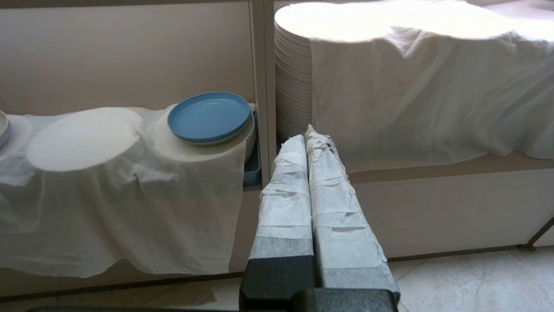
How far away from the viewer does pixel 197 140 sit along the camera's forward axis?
62.5cm

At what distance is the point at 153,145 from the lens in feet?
2.131

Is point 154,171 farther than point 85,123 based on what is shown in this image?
No

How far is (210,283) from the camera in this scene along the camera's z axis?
0.891m

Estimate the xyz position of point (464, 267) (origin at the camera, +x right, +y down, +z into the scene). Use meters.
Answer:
(0.604, 0.356, 0.904)

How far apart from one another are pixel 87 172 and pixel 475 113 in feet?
2.808

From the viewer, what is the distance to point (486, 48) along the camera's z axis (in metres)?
0.564

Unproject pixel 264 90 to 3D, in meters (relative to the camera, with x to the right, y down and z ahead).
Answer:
(-0.021, -0.108, 0.485)

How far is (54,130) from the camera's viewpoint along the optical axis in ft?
2.250

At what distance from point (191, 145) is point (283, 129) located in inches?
8.67

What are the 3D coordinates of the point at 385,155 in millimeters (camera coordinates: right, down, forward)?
(261, -2, 686)

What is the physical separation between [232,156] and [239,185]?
65mm

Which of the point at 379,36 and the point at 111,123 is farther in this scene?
the point at 111,123

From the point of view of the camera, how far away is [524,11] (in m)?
0.690

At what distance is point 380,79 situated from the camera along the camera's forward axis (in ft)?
1.912

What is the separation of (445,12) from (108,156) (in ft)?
2.635

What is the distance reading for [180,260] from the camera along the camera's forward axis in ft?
2.321

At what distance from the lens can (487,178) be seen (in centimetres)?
68.4

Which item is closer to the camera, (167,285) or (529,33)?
(529,33)

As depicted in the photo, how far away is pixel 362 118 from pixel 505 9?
47.3 cm

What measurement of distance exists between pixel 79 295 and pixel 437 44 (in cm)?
115.3

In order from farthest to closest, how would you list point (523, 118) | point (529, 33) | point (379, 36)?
point (523, 118) > point (529, 33) > point (379, 36)

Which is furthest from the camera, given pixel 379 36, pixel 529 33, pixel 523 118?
pixel 523 118
